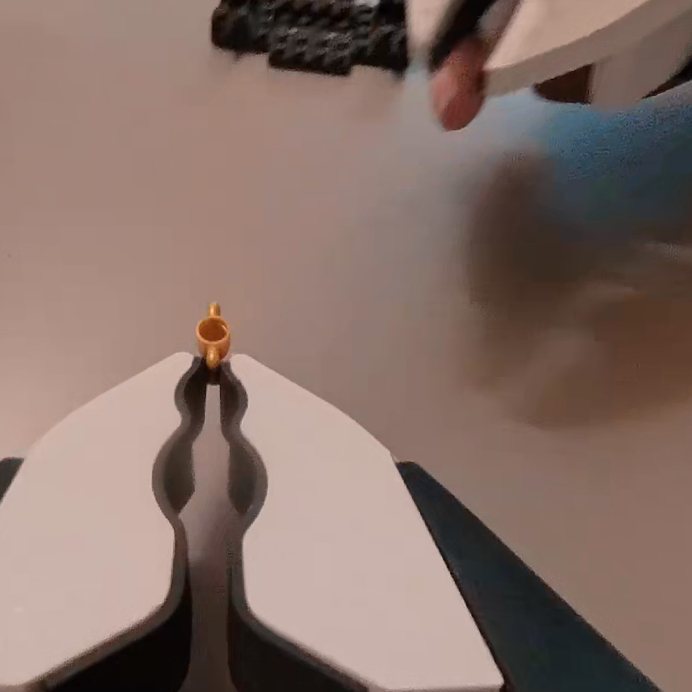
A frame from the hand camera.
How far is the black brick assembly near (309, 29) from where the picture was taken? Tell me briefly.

Approximately 26.7 cm.

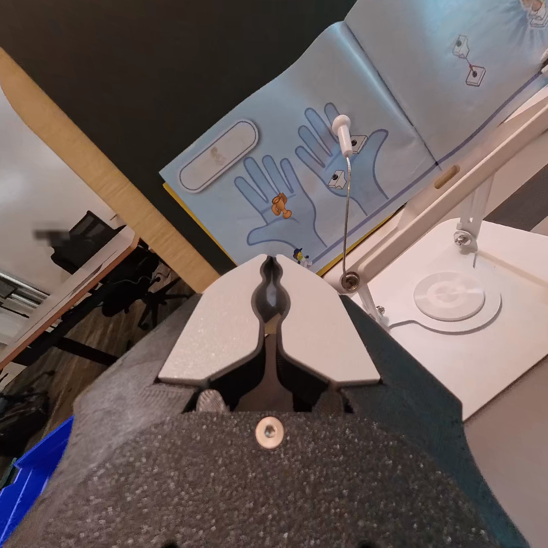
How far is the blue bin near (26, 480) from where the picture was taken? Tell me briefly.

Approximately 36.6 cm.

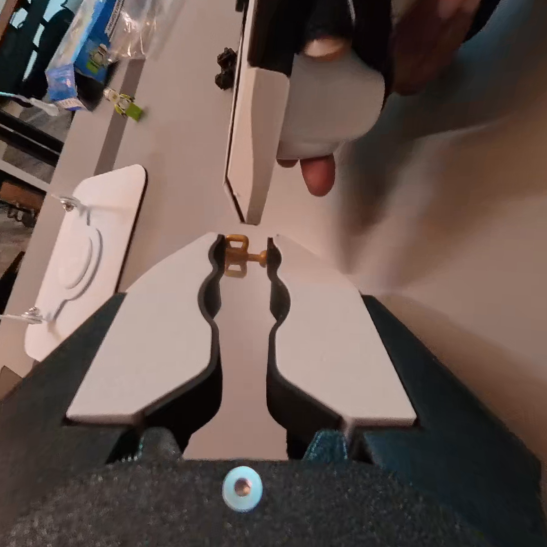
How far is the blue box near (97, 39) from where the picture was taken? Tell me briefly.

Approximately 44.1 cm.

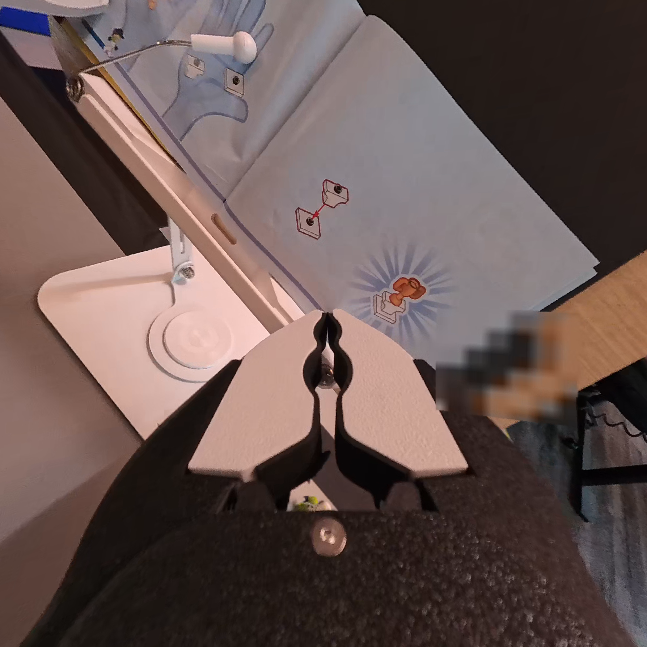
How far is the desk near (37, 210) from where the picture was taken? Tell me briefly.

Approximately 28.4 cm.

